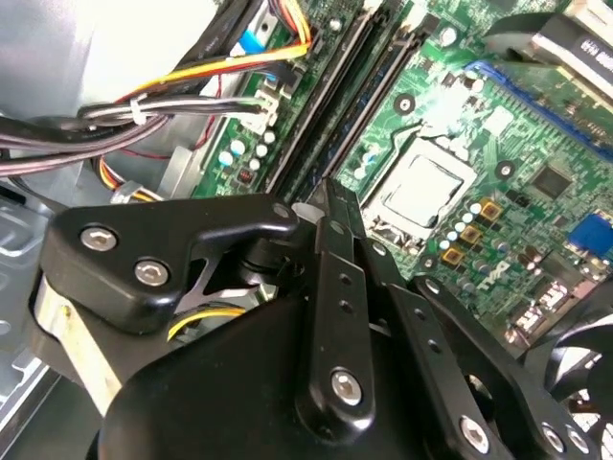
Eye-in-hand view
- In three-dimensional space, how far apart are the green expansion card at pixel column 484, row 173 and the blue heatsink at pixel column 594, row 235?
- 0.079 meters
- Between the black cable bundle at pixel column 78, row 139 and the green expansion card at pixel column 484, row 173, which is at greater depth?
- the green expansion card
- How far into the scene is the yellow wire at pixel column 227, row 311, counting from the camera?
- 0.231 meters
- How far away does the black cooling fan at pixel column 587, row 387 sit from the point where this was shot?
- 0.187 meters
